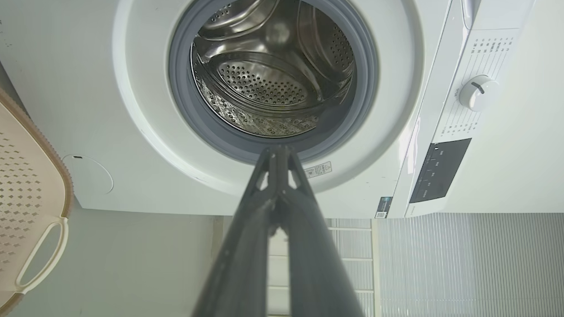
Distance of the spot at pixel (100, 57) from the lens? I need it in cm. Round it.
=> 42 cm from the camera.
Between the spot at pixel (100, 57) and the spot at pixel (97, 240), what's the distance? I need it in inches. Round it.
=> I'd say 22 in.
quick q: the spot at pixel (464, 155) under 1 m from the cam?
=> yes
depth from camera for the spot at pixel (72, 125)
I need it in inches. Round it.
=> It's roughly 20 in from the lens.
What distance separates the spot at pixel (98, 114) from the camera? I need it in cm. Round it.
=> About 49 cm.
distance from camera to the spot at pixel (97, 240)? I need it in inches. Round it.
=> Roughly 30 in.
